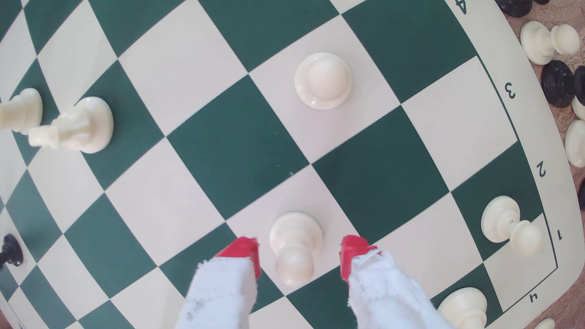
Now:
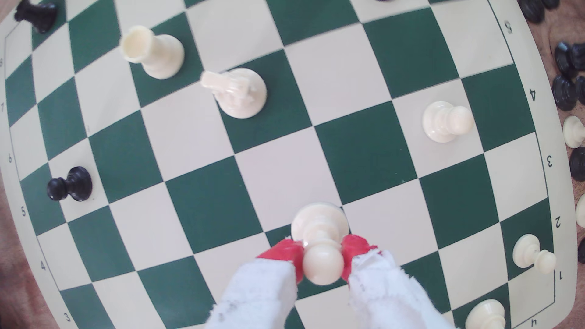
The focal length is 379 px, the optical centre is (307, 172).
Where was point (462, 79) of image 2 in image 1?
[344, 15]
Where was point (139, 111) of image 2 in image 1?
[26, 170]
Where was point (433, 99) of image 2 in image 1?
[305, 54]
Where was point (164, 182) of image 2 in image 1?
[63, 234]
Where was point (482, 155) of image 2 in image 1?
[399, 108]
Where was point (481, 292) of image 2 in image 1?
[449, 282]
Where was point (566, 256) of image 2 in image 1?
[563, 209]
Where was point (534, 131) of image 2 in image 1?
[475, 54]
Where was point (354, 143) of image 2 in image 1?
[217, 142]
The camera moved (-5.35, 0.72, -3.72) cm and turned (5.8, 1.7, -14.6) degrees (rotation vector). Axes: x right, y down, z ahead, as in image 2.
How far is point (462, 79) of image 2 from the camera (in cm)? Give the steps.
Match in image 1: (344, 15)
Lens distortion: too large to triangulate
Depth by eye: about 16.0 cm
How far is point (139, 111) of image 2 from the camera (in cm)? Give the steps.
Match in image 1: (26, 170)
Lens distortion: too large to triangulate
Depth by eye: about 16.3 cm
